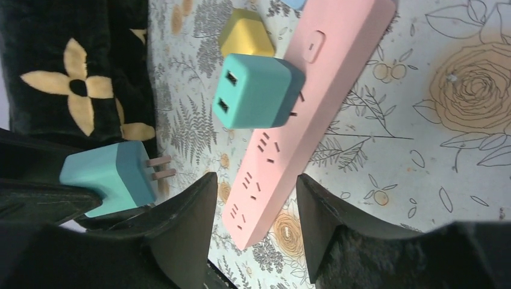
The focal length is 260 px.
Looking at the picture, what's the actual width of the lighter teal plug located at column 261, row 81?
4.9 centimeters

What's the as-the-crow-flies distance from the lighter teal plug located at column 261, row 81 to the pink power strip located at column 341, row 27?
5.2 centimeters

